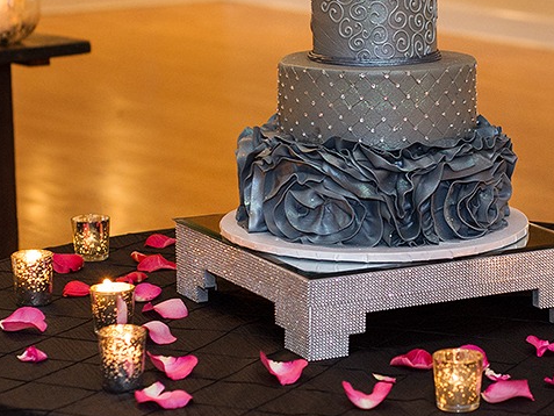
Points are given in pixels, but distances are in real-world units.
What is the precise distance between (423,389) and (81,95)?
6.38 meters

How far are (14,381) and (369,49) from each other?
57cm

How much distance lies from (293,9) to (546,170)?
517 cm

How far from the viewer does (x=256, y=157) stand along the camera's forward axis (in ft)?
6.96

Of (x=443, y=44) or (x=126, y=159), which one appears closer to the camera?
(x=126, y=159)

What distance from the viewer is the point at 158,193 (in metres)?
6.02

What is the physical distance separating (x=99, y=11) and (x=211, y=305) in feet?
30.3

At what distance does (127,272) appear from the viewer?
2.42m

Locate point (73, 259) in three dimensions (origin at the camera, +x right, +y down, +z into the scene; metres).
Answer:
(-0.28, 0.07, 2.46)

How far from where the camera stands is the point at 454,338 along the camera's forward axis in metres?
2.06

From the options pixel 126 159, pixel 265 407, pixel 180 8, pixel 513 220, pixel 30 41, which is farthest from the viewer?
pixel 180 8

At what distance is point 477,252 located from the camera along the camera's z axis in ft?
6.69

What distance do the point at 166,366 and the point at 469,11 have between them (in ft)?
26.8

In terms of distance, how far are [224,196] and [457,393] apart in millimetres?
4155

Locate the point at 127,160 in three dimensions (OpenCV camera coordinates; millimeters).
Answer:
(-564, -179, 6613)

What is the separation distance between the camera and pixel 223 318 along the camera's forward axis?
216cm

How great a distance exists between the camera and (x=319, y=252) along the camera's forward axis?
2.03 meters

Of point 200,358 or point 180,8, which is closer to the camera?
point 200,358

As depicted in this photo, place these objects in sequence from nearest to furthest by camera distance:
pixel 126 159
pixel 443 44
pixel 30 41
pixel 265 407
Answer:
1. pixel 265 407
2. pixel 30 41
3. pixel 126 159
4. pixel 443 44

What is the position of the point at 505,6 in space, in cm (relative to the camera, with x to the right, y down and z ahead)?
(129, -114, 969)

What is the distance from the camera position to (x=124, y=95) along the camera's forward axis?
8.09 metres

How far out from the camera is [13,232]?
12.3 ft

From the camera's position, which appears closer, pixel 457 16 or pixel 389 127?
pixel 389 127
